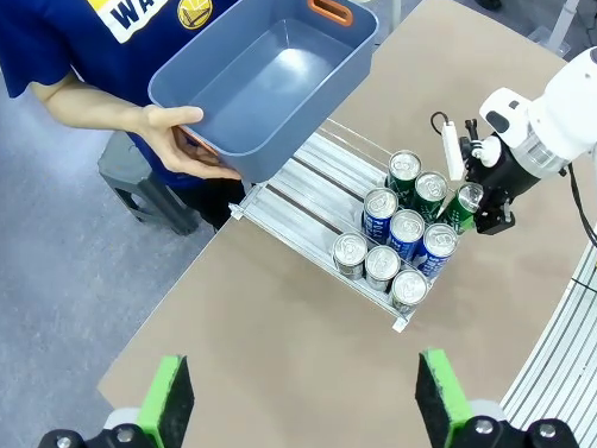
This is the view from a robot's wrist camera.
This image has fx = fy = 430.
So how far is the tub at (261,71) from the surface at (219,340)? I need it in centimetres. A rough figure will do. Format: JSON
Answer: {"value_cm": 46}
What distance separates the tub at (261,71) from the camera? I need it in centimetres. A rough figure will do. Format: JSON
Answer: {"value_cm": 63}
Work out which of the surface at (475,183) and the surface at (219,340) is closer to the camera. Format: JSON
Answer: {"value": "surface at (475,183)"}
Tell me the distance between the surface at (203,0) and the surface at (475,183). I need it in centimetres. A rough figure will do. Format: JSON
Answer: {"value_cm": 51}
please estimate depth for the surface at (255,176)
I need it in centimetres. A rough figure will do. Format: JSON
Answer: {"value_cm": 55}
